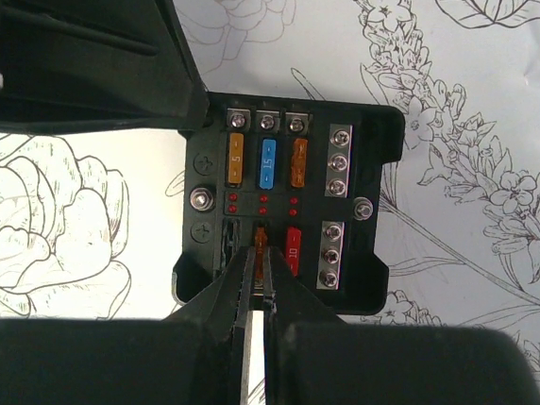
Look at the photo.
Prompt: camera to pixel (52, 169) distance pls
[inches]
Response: 6.8 inches

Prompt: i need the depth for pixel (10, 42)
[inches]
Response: 3.1 inches

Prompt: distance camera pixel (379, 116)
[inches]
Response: 5.9 inches

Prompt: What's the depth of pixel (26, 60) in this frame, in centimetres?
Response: 8.4 centimetres

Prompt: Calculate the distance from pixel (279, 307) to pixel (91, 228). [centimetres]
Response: 12.8 centimetres

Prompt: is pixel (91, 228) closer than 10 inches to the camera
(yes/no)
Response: Yes

